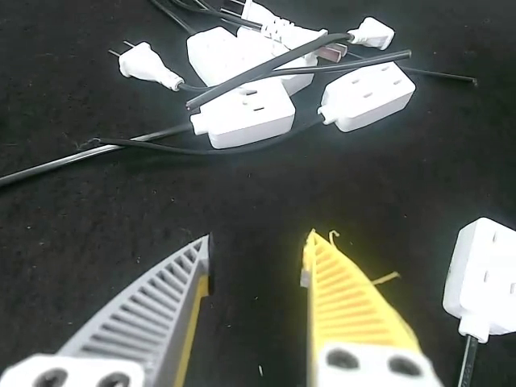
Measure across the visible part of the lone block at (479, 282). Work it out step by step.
Physical span ≈ 5.7 cm
Edges: (479, 218), (479, 342)
Apparent span = 342 - 218 = 124 px
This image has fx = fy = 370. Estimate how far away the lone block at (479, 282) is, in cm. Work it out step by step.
Distance from the camera = focal length × physical span / apparent span = 370 × 5.7 / 124 = 17.0 cm
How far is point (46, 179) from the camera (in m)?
0.19
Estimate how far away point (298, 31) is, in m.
0.22
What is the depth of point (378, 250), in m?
0.19
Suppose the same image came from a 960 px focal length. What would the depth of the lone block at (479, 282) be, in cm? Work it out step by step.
Distance from the camera = focal length × physical span / apparent span = 960 × 5.7 / 124 = 44.1 cm
